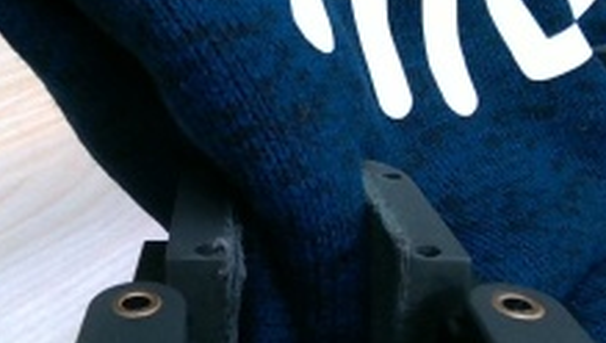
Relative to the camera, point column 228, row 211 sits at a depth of 8.5 cm.
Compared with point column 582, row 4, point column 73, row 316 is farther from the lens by 8.8 cm.
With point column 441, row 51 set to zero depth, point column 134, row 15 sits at -6.3 cm.
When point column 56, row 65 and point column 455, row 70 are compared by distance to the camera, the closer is point column 56, row 65.
